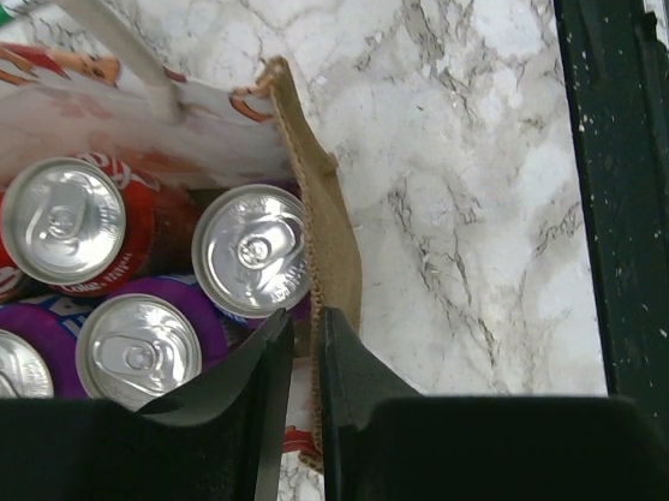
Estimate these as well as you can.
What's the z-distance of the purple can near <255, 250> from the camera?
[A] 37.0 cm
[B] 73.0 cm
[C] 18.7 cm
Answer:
[C] 18.7 cm
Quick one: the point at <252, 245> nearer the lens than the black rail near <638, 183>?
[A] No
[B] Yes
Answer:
[B] Yes
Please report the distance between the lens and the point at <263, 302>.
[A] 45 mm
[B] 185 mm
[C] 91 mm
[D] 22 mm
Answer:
[B] 185 mm
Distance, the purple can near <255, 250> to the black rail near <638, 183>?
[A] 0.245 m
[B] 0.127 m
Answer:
[A] 0.245 m
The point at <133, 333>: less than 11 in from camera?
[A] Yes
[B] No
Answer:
[A] Yes
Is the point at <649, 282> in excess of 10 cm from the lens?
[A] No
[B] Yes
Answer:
[B] Yes
